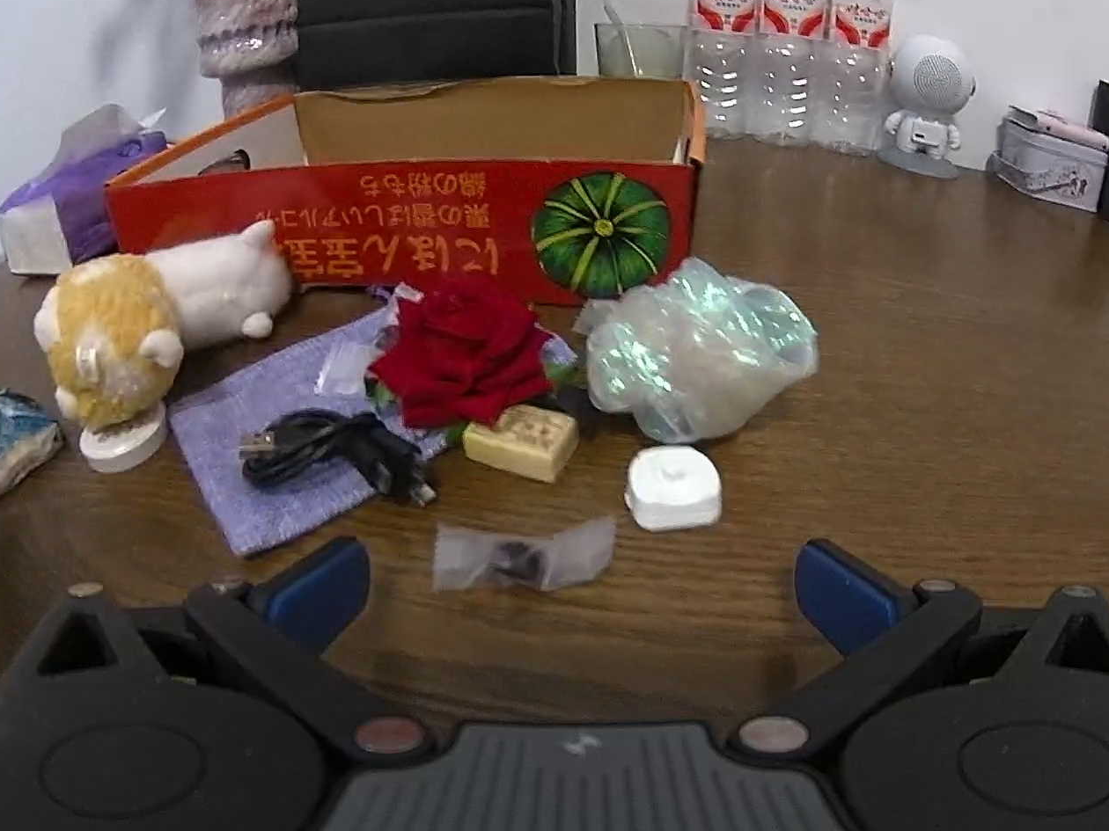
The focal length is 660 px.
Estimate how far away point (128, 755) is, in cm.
4.3
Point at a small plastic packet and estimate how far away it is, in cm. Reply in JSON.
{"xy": [523, 553], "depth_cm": 16.7}
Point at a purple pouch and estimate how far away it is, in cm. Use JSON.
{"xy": [265, 519], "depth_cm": 18.1}
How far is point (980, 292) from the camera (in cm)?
32.1
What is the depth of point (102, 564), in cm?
16.5
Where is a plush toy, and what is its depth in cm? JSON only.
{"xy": [134, 327], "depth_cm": 18.8}
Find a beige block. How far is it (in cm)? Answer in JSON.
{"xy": [523, 443], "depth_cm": 20.1}
